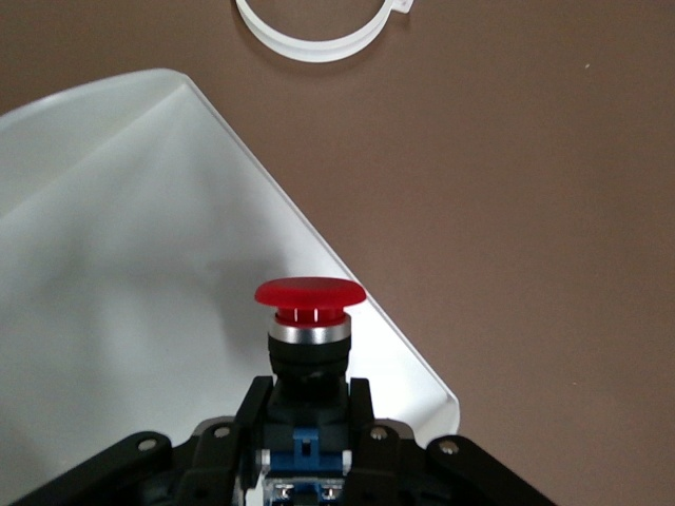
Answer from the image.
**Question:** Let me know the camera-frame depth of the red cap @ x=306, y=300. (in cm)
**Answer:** 13.2

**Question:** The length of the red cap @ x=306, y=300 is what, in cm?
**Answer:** 3.4

